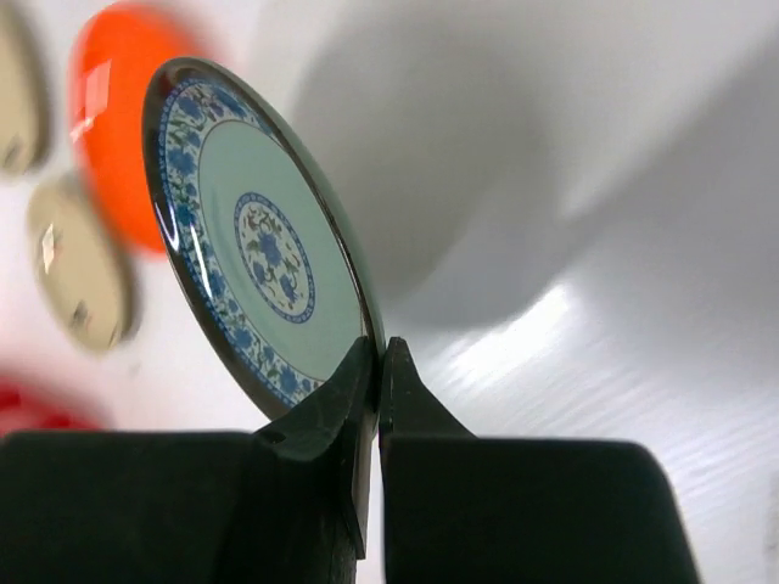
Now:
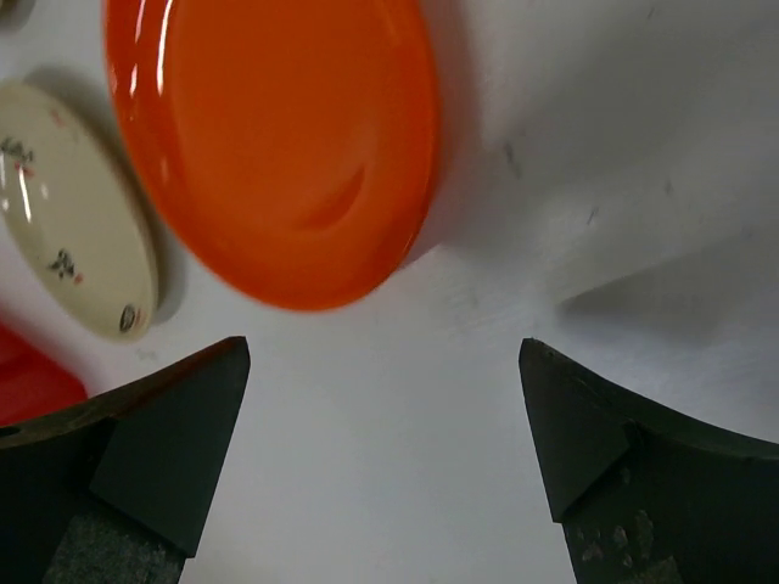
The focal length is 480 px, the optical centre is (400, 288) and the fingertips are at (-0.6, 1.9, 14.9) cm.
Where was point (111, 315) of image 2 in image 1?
[103, 339]
